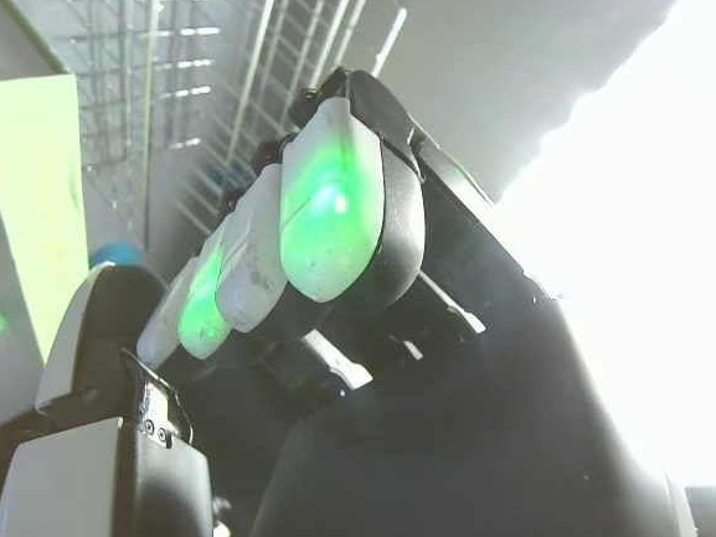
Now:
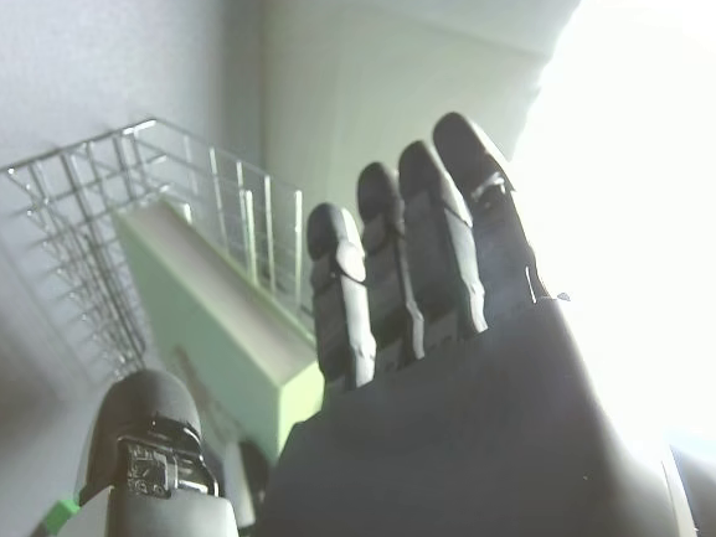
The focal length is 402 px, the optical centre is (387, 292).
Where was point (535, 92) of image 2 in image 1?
[645, 35]
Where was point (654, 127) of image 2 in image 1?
out of view
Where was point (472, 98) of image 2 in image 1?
[577, 19]
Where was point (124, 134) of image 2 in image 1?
out of view
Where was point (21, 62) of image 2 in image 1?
out of view
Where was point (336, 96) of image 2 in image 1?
out of view
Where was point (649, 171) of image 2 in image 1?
out of view
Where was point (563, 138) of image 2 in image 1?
[652, 95]
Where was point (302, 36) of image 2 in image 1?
out of view
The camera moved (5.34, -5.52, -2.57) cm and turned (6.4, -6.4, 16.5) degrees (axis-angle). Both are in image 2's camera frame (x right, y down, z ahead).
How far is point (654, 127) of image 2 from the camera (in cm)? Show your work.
Match in image 1: out of view, so can't triangulate
Estimated depth ≈ 33.8 cm
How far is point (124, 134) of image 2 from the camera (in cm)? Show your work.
Match in image 1: out of view, so can't triangulate
Estimated depth ≈ 31.1 cm
